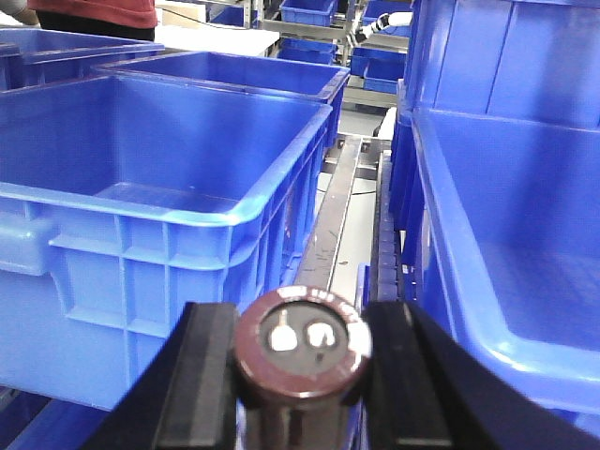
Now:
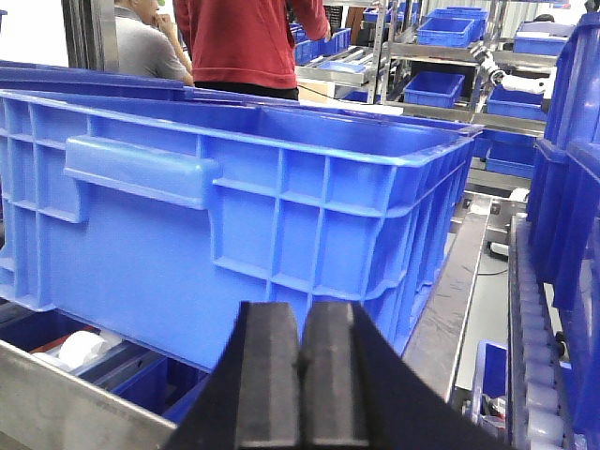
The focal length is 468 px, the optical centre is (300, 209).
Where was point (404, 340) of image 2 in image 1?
hidden
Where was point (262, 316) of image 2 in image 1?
on the gripper
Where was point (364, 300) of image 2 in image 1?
hidden
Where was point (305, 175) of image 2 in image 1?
[146, 232]
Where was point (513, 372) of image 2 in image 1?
hidden
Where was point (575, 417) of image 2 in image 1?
hidden
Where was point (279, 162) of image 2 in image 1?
[117, 226]
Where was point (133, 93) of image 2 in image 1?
out of view
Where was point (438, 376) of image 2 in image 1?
hidden
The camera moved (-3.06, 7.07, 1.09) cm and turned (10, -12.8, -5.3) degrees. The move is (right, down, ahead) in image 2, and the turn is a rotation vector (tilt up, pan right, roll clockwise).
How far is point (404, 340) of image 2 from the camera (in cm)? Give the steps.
In image 1: hidden, so can't triangulate
Estimated depth ≈ 36.2 cm
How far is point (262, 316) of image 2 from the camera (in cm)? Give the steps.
In image 1: it moves with the camera, so can't triangulate
Estimated depth ≈ 10.3 cm
